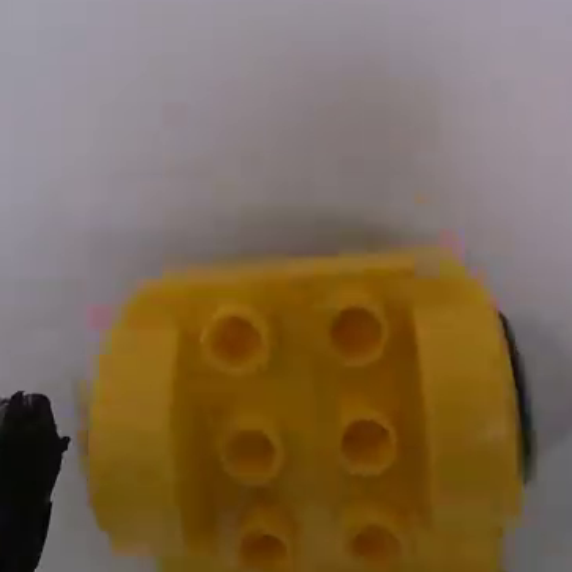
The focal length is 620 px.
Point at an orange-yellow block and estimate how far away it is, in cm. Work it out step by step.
Pixel: (304, 416)
Opposite edges: (90, 416), (517, 414)
Span in pixels = sqrt((517 - 90)**2 + (416 - 414)**2) = 427 px
True span ~ 5.5 cm
Distance from the camera = focal length * true span / span in pixels = 620 * 5.5 / 427 = 8.0 cm
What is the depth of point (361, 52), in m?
0.10
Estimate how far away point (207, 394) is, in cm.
8.2
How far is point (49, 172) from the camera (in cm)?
10.4
